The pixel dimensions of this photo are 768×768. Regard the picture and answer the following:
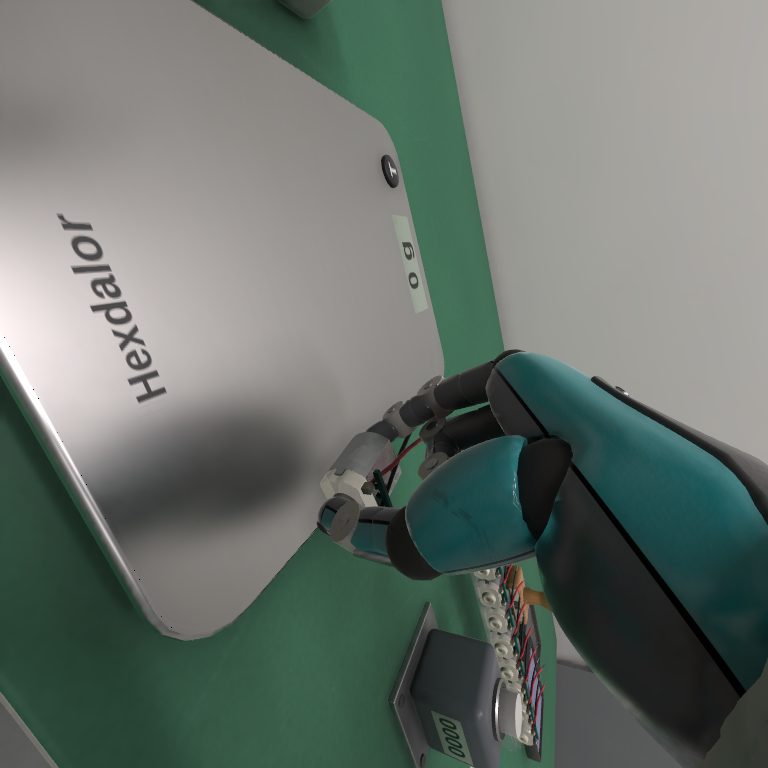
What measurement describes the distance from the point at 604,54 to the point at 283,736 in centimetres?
67.5

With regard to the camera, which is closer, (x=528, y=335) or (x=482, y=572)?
(x=482, y=572)

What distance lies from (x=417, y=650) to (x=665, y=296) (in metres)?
0.533

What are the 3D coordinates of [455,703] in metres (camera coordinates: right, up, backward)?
(0.036, -0.163, -0.175)

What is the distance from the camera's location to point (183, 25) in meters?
0.098

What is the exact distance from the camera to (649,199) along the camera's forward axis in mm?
445

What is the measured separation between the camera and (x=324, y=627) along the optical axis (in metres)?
0.146

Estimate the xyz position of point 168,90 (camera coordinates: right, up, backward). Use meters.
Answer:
(-0.058, 0.079, -0.092)

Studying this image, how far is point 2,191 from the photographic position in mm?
63

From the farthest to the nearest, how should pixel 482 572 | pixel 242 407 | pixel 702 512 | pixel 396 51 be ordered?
pixel 396 51
pixel 482 572
pixel 242 407
pixel 702 512

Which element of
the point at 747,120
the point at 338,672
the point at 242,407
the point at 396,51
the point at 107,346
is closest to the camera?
the point at 107,346

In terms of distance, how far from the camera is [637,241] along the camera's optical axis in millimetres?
465

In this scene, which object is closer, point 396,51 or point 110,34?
point 110,34

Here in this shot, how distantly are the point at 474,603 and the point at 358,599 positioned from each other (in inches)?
7.67

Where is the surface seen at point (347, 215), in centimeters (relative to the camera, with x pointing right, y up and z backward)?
(-1.7, 8.0, -16.2)

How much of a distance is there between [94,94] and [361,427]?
4.97 inches

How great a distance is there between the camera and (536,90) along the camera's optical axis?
45.6 cm

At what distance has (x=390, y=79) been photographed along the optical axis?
0.272m

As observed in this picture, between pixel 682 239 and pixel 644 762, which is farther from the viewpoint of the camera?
pixel 644 762

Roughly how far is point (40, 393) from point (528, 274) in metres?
0.579

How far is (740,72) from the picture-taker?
37.7cm

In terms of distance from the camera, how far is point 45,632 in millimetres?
74

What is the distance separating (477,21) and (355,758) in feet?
2.397
